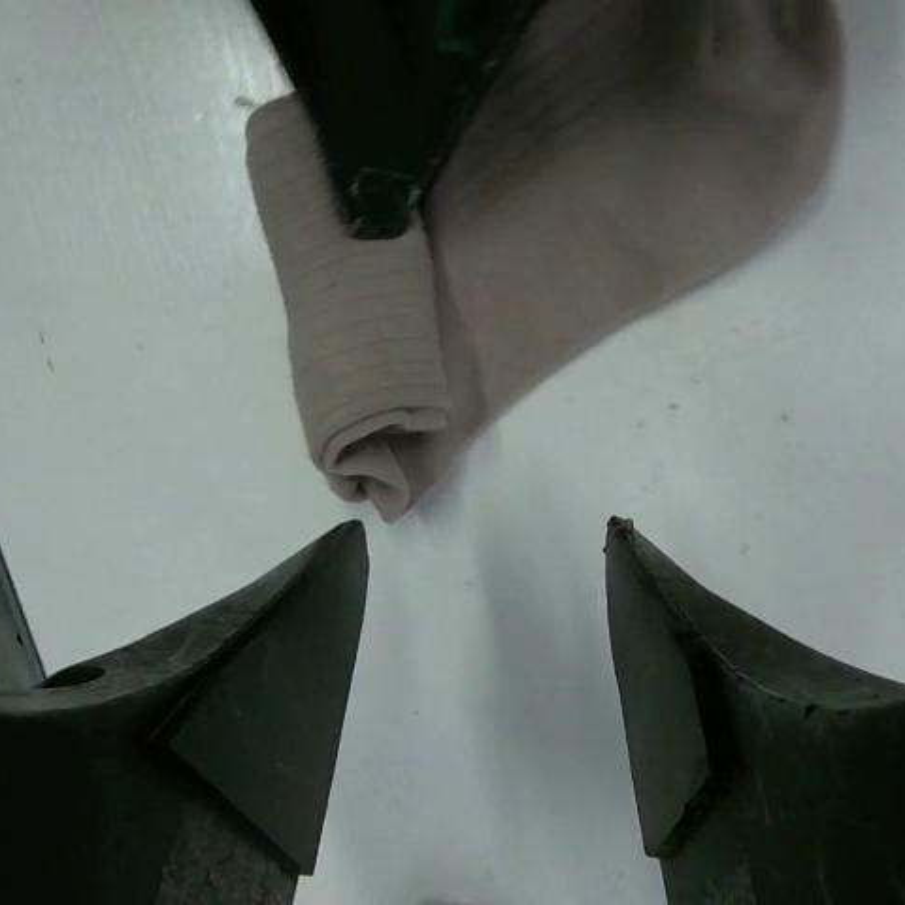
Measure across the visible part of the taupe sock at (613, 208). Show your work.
Actual size ≈ 15.1 cm
Edges: (289, 326), (836, 127)
Size in pixels = sqrt((836 - 289)^2 + (326 - 127)^2) = 582 px
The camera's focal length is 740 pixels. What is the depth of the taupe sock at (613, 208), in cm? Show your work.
Depth = focal length * actual size / size in pixels = 740 * 15.1 / 582 = 19.2 cm
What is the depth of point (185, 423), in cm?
21.3
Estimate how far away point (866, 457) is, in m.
0.21
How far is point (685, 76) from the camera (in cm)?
19.2
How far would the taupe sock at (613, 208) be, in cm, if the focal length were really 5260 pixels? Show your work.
Depth = focal length * actual size / size in pixels = 5260 * 15.1 / 582 = 136.5 cm
